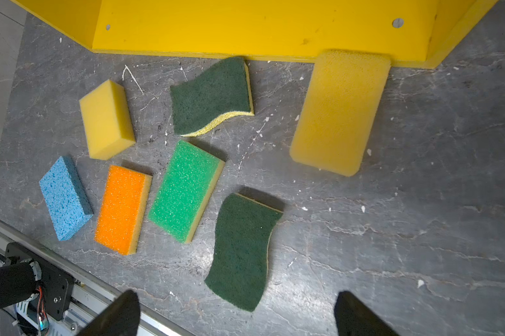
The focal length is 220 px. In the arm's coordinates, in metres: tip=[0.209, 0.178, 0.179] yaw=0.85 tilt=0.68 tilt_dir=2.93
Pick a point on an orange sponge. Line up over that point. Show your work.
Orange sponge: at (128, 185)
Spot straight below the gripper: (289, 238)
Gap right in the picture ≈ -0.231 m
Gap up in the picture ≈ 0.062 m
Picture right, in the arm's axes = (cos(yaw), sin(yaw)) = (cos(0.85), sin(0.85)) = (0.660, 0.751)
Picture up, in the arm's axes = (-sin(yaw), cos(yaw)) = (-0.751, 0.660)
Move = gap right * picture right + gap up * picture up = -0.231 * (0.660, 0.751) + 0.062 * (-0.751, 0.660) = (-0.199, -0.133) m
Goal = tip + move = (0.209, 0.178) + (-0.199, -0.133) = (0.010, 0.045) m
Distance to move = sqrt((-0.199)^2 + (-0.133)^2) = 0.239 m
Lined up before moving (within 0.02 m)? 0.239 >= 0.02, so no
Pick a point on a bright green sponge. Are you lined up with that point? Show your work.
Bright green sponge: at (194, 169)
Spot straight below the gripper: (289, 238)
Gap right in the picture ≈ -0.116 m
Gap up in the picture ≈ 0.079 m
Picture right, in the arm's axes = (cos(yaw), sin(yaw)) = (cos(0.85), sin(0.85)) = (0.660, 0.751)
Picture up, in the arm's axes = (-sin(yaw), cos(yaw)) = (-0.751, 0.660)
Move = gap right * picture right + gap up * picture up = -0.116 * (0.660, 0.751) + 0.079 * (-0.751, 0.660) = (-0.136, -0.035) m
Goal = tip + move = (0.209, 0.178) + (-0.136, -0.035) = (0.073, 0.143) m
Distance to move = sqrt((-0.136)^2 + (-0.035)^2) = 0.140 m
Lined up (within 0.02 m)? 0.140 >= 0.02, so no
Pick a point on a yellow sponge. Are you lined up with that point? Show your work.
Yellow sponge: at (349, 75)
Spot straight below the gripper: (289, 238)
Gap right in the picture ≈ 0.068 m
Gap up in the picture ≈ 0.159 m
Picture right, in the arm's axes = (cos(yaw), sin(yaw)) = (cos(0.85), sin(0.85)) = (0.660, 0.751)
Picture up, in the arm's axes = (-sin(yaw), cos(yaw)) = (-0.751, 0.660)
Move = gap right * picture right + gap up * picture up = 0.068 * (0.660, 0.751) + 0.159 * (-0.751, 0.660) = (-0.075, 0.156) m
Goal = tip + move = (0.209, 0.178) + (-0.075, 0.156) = (0.134, 0.334) m
Distance to move = sqrt((-0.075)^2 + 0.156^2) = 0.173 m
Lined up (within 0.02 m)? 0.173 >= 0.02, so no
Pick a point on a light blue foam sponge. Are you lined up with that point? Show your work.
Light blue foam sponge: at (70, 209)
Spot straight below the gripper: (289, 238)
Gap right in the picture ≈ -0.365 m
Gap up in the picture ≈ 0.028 m
Picture right, in the arm's axes = (cos(yaw), sin(yaw)) = (cos(0.85), sin(0.85)) = (0.660, 0.751)
Picture up, in the arm's axes = (-sin(yaw), cos(yaw)) = (-0.751, 0.660)
Move = gap right * picture right + gap up * picture up = -0.365 * (0.660, 0.751) + 0.028 * (-0.751, 0.660) = (-0.262, -0.256) m
Goal = tip + move = (0.209, 0.178) + (-0.262, -0.256) = (-0.053, -0.078) m
Distance to move = sqrt((-0.262)^2 + (-0.256)^2) = 0.366 m
Lined up (within 0.02 m)? 0.366 >= 0.02, so no
